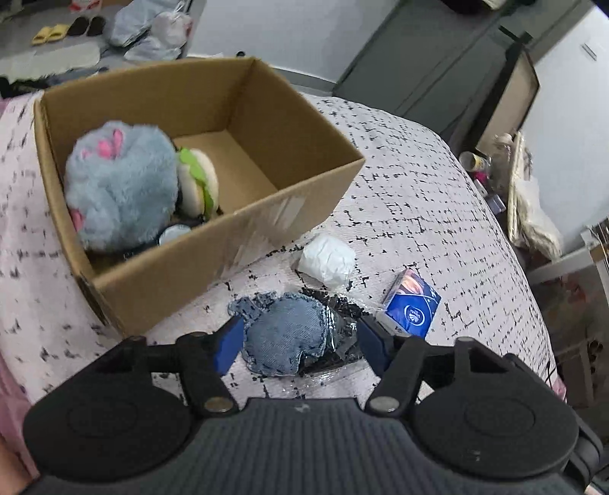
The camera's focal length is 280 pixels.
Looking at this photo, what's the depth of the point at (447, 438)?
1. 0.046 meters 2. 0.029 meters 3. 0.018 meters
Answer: 1
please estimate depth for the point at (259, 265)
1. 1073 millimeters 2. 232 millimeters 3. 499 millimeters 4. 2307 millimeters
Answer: 2
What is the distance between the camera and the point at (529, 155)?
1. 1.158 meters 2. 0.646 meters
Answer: 2
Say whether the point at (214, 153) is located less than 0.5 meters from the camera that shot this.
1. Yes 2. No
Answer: 1
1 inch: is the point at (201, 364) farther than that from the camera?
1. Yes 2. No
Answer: 1
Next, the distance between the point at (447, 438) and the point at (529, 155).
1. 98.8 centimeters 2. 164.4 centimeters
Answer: 1
